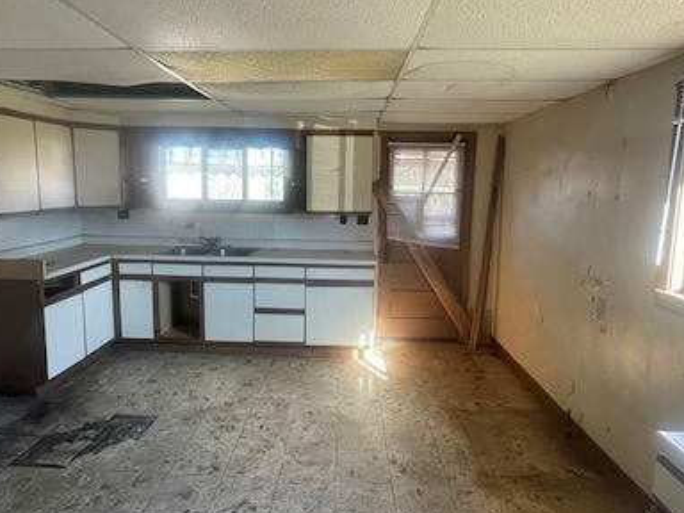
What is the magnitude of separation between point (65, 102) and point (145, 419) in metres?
2.63

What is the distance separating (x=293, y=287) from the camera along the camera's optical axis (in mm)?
4179

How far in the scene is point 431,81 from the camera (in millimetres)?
2684

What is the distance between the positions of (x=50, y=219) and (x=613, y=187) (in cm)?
461

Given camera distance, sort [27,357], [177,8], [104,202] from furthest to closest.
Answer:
[104,202] → [27,357] → [177,8]

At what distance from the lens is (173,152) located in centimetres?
443

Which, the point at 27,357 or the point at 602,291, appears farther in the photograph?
the point at 27,357

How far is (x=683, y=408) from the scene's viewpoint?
81.1 inches

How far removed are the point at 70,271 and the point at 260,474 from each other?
7.39 ft

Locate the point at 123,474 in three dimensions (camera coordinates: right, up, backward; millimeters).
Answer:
(-1199, -1188, -2480)

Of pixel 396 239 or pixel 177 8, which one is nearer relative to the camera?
pixel 177 8

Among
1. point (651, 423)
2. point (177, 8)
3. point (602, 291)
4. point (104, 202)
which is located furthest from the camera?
point (104, 202)

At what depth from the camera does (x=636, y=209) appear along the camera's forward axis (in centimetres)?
242

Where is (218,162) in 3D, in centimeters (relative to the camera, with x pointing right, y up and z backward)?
(-123, 92, -445)

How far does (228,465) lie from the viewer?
2.59 meters

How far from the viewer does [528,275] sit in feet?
12.5

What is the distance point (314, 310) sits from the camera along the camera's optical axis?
421 centimetres

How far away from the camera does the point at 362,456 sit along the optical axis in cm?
271

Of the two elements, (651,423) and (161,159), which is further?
(161,159)

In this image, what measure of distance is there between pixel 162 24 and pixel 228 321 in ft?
9.59

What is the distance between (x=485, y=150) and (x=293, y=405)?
3048 millimetres

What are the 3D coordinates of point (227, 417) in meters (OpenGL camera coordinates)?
(-0.80, -1.10, -3.14)

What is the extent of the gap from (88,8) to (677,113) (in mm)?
2502
